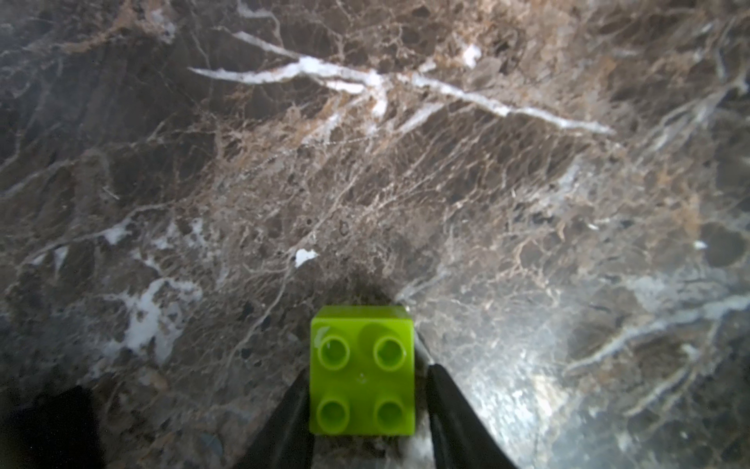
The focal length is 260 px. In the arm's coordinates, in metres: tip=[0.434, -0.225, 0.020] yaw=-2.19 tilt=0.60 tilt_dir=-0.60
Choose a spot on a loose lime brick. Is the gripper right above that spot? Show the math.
Loose lime brick: pixel (361, 389)
Where the gripper would land: (368, 376)
Gap right in the picture ≈ -0.002 m
Gap up in the picture ≈ 0.004 m
Picture right, in the arm's axes = (cos(yaw), sin(yaw)) = (cos(-2.19), sin(-2.19)) = (-0.580, -0.814)
Picture up, in the arm's axes = (-sin(yaw), cos(yaw)) = (0.814, -0.580)
Move = gap right * picture right + gap up * picture up = -0.002 * (-0.580, -0.814) + 0.004 * (0.814, -0.580) = (0.004, -0.001) m
Target = tip + move = (0.434, -0.225) + (0.004, -0.001) = (0.438, -0.226) m
Distance to move = sqrt(0.004^2 + (-0.001)^2) = 0.004 m
Lined up (within 0.02 m)? 0.004 < 0.02, so yes
